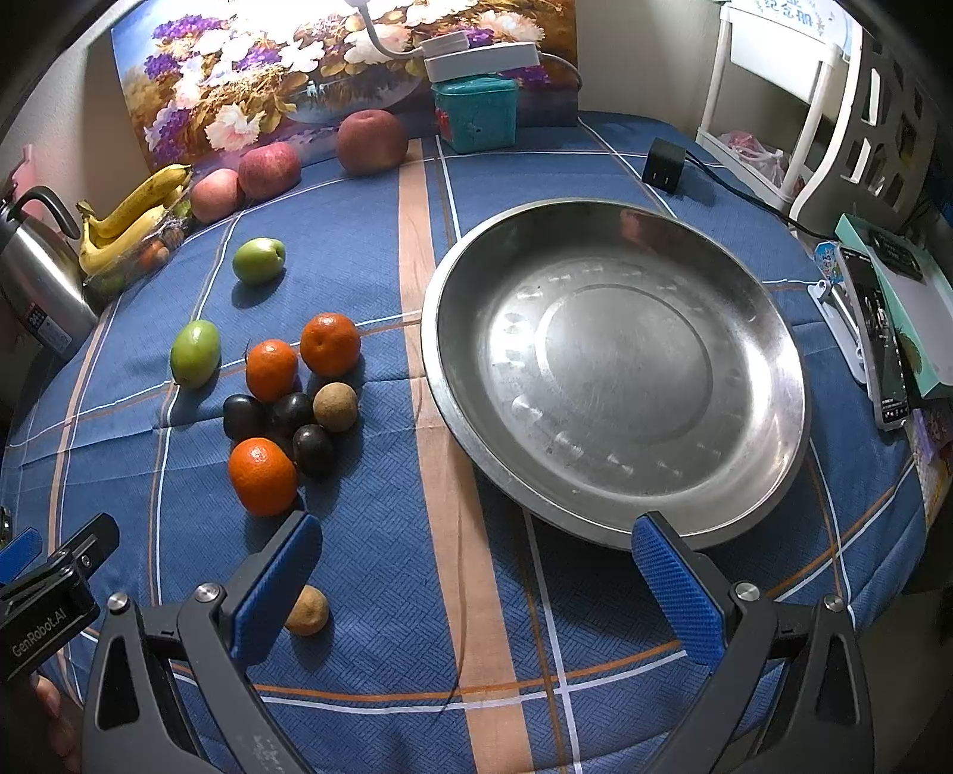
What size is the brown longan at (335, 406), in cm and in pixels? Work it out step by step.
Physical size ≈ 2.6 cm
Endpoints: (335, 382), (335, 433)
Apparent size = 433 − 382 = 51 px
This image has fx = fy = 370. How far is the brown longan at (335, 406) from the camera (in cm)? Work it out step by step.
Depth = focal length × physical size / apparent size = 370 × 2.6 / 51 = 18.9 cm
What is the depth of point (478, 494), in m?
0.170
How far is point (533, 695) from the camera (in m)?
0.124
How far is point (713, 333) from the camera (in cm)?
20.2
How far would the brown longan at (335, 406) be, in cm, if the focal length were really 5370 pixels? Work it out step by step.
Depth = focal length × physical size / apparent size = 5370 × 2.6 / 51 = 273.8 cm
